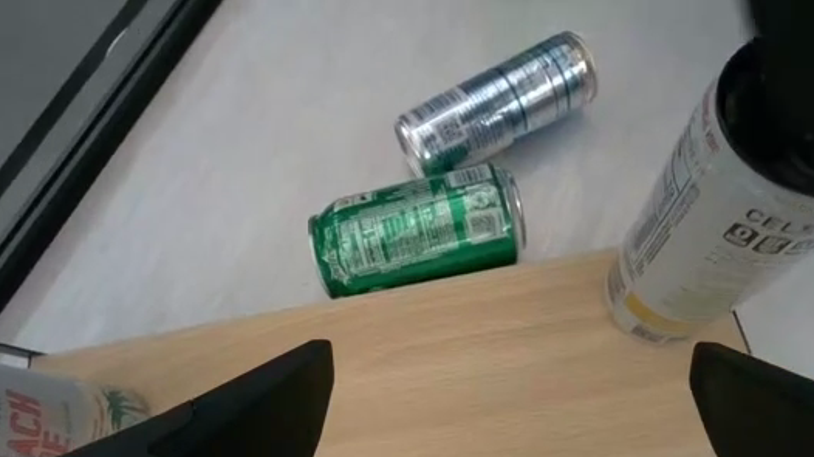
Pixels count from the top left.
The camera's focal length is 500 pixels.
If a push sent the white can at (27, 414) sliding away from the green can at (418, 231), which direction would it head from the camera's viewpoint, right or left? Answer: left
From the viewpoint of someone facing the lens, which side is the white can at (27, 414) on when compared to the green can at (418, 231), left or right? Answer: right
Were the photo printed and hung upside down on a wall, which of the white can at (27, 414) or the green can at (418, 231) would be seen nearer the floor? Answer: the green can
